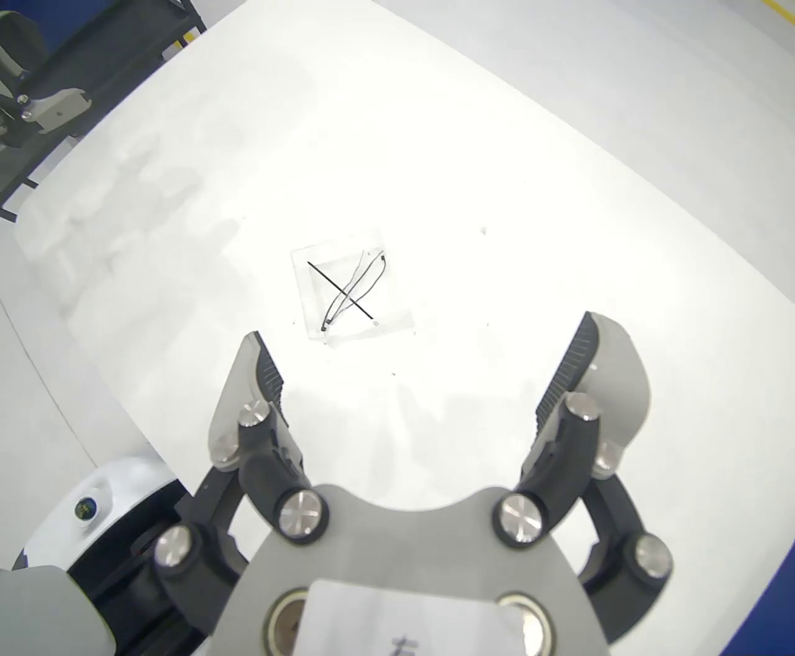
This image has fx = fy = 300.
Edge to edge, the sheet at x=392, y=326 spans 112 millimeters.
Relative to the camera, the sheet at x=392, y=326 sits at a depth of 310 millimeters.
